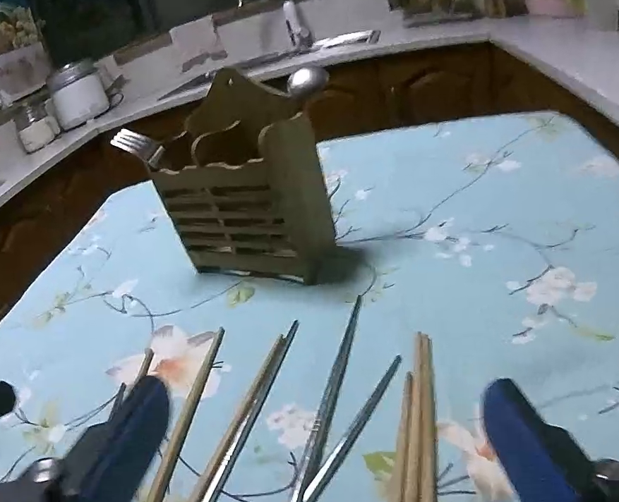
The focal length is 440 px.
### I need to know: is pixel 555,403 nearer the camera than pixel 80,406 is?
Yes.

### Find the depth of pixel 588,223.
329 millimeters.

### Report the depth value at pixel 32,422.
303 millimeters.

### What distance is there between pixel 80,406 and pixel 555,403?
347 millimeters.

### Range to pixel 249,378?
296 millimeters.

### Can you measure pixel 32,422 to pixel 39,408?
17 millimeters.

